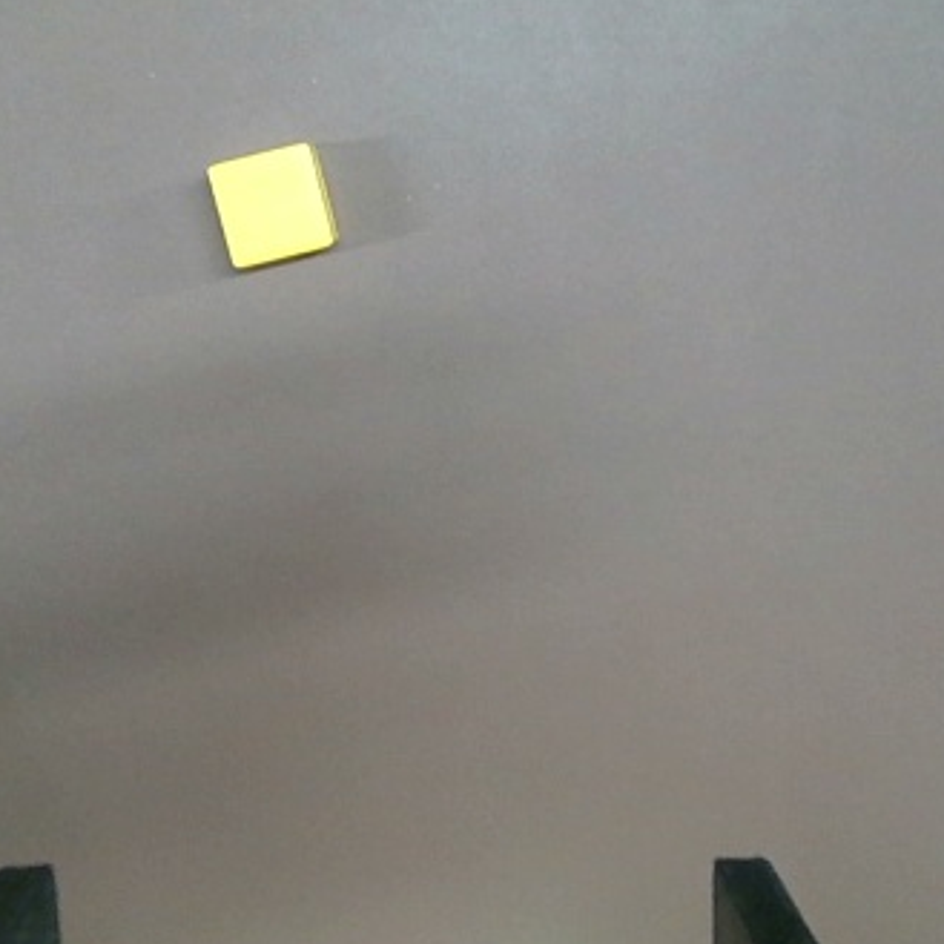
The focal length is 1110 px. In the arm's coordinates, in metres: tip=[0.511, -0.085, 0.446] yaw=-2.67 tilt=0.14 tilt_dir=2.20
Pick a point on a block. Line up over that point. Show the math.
Block: pixel (271, 196)
Where the gripper would land: (413, 375)
Error right in the picture ≈ -0.067 m
Error up in the picture ≈ 0.095 m
Picture right, in the arm's axes = (cos(yaw), sin(yaw)) = (cos(-2.67), sin(-2.67)) = (-0.891, -0.454)
Picture up, in the arm's axes = (-sin(yaw), cos(yaw)) = (0.454, -0.891)
Move = error right × picture right + error up × picture up = -0.067 × (-0.891, -0.454) + 0.095 × (0.454, -0.891) = (0.103, -0.054) m
Target = tip + move = (0.511, -0.085) + (0.103, -0.054) = (0.614, -0.139) m
Length of the move = √(0.103² + (-0.054)²) = 0.116 m
Already lined up (within 0.02 m)? 0.116 ≥ 0.02, so no
